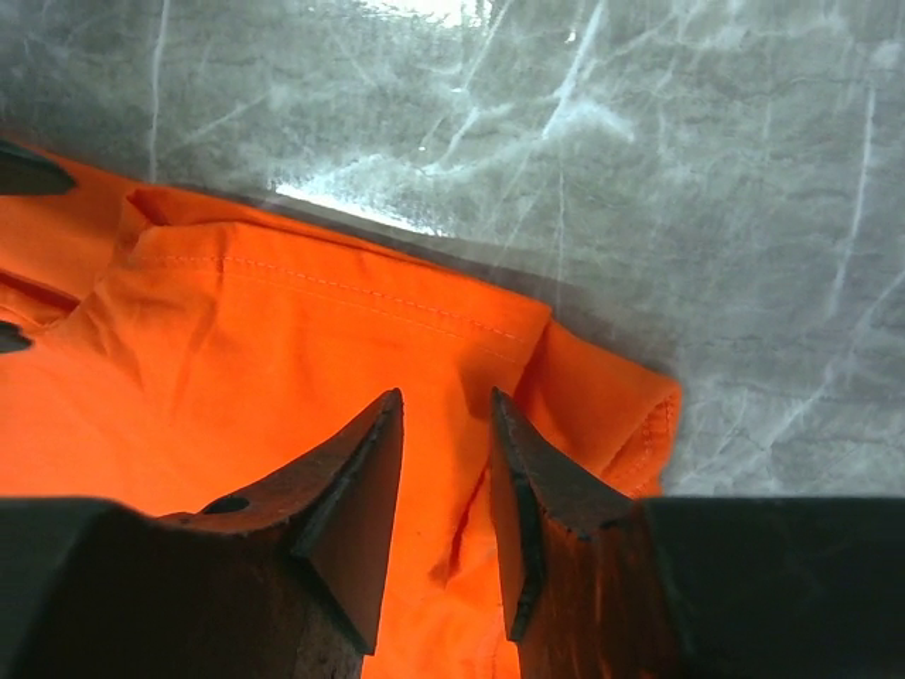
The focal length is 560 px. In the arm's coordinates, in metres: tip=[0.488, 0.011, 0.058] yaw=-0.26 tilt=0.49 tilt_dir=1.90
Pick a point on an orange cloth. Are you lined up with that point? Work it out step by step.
Orange cloth: pixel (212, 333)
Where the gripper would land: (462, 374)
Error right in the picture ≈ -0.092 m
Error up in the picture ≈ -0.002 m
Picture right, in the arm's axes = (cos(yaw), sin(yaw)) = (cos(-0.26), sin(-0.26)) = (0.966, -0.257)
Picture up, in the arm's axes = (-sin(yaw), cos(yaw)) = (0.257, 0.966)
Move = error right × picture right + error up × picture up = -0.092 × (0.966, -0.257) + (-0.002) × (0.257, 0.966) = (-0.089, 0.022) m
Goal = tip + move = (0.488, 0.011) + (-0.089, 0.022) = (0.399, 0.033) m
Length of the move = √((-0.089)² + 0.022²) = 0.092 m
Lined up (within 0.02 m)? 0.092 ≥ 0.02, so no
